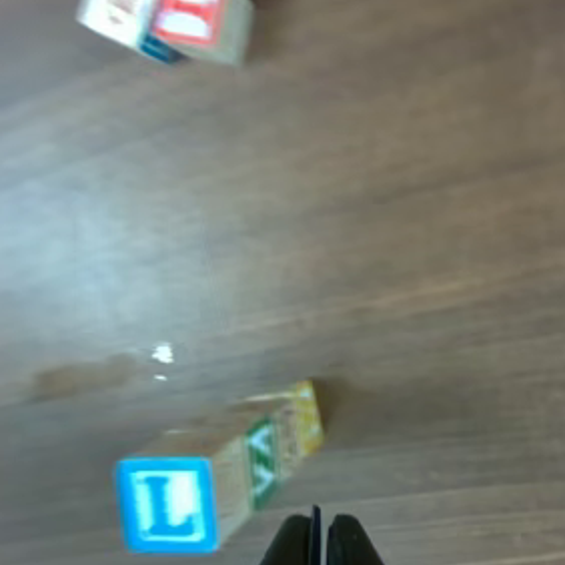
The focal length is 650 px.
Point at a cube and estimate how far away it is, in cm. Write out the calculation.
Position in the image: (201, 25)
Edge pixels: (158, 6), (251, 23)
Apparent span = sqrt((251 - 158)**2 + (23 - 6)**2) = 95 px
Real span ~ 4.2 cm
Distance from the camera = focal length * real span / apparent span = 650 * 4.2 / 95 = 28.7 cm
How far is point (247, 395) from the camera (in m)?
0.321
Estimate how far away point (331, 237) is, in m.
0.304
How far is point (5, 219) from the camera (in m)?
0.352
